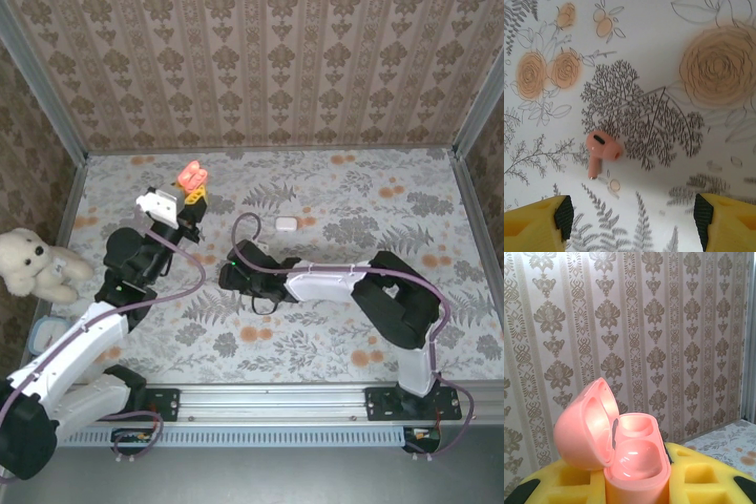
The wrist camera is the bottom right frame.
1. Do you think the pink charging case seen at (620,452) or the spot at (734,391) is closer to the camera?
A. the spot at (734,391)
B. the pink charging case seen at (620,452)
B. the pink charging case seen at (620,452)
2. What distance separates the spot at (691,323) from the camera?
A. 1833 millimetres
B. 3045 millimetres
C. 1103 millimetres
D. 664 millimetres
D. 664 millimetres
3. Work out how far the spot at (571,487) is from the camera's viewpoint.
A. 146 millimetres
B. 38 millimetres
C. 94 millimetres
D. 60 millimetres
D. 60 millimetres
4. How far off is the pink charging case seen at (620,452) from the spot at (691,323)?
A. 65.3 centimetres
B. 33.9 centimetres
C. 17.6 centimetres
A. 65.3 centimetres
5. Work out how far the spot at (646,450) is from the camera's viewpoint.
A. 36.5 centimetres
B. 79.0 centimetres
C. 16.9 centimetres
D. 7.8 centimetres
D. 7.8 centimetres
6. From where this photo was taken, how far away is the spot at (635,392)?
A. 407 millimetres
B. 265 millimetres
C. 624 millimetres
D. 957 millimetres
C. 624 millimetres
